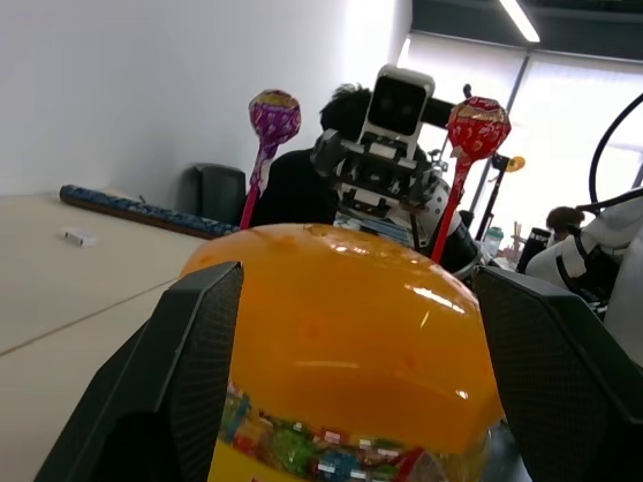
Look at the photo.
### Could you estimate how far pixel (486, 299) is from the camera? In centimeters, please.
That's 10.0 centimeters.

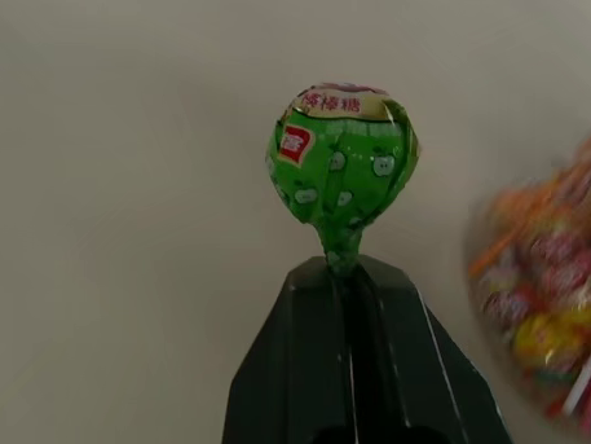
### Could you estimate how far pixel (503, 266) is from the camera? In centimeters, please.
That's 20.2 centimeters.

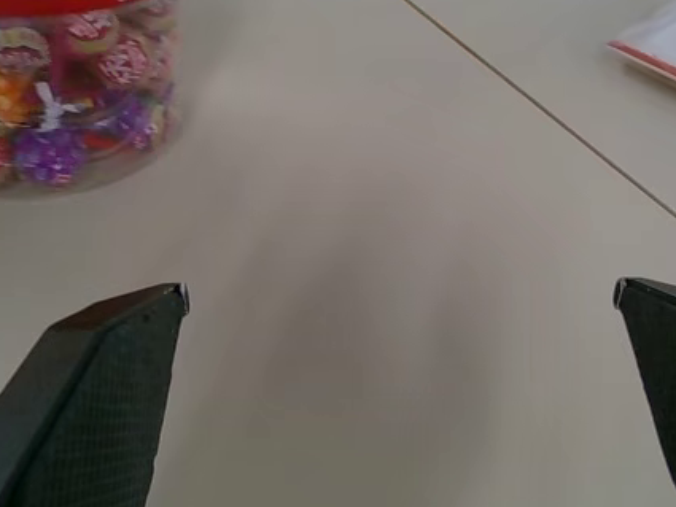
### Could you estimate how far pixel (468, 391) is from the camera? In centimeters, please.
That's 18.0 centimeters.

